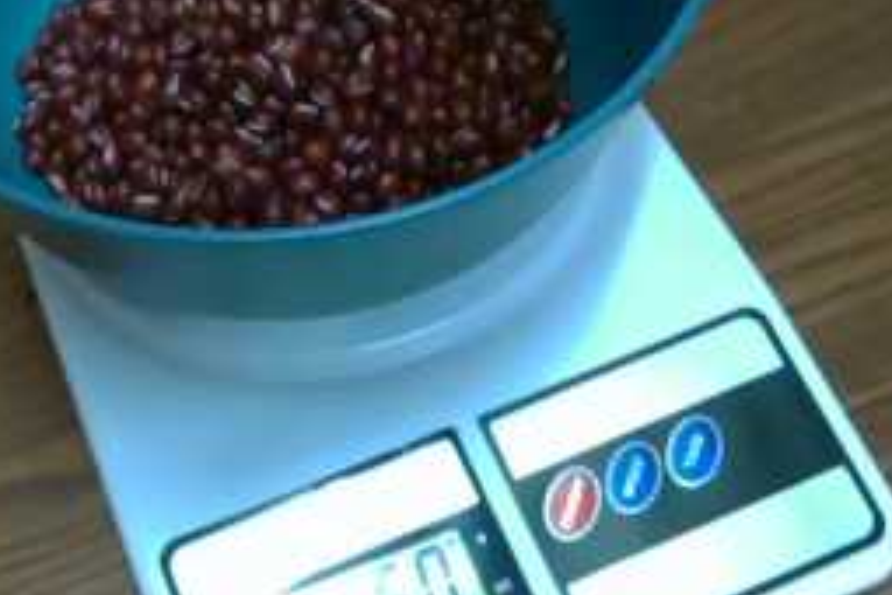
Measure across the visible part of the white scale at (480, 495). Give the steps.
Actual size ≈ 14.9 cm
Edges: (132, 555), (781, 314)
Apparent size = √((781 - 132)² + (555 - 314)²) = 692 px
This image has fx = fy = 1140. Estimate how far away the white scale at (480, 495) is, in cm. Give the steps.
Depth = focal length × actual size / apparent size = 1140 × 14.9 / 692 = 24.5 cm
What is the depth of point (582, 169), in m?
0.198
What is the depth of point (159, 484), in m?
0.242
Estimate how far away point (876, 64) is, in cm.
30.2
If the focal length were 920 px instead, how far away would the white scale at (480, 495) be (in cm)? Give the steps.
Depth = focal length × actual size / apparent size = 920 × 14.9 / 692 = 19.8 cm
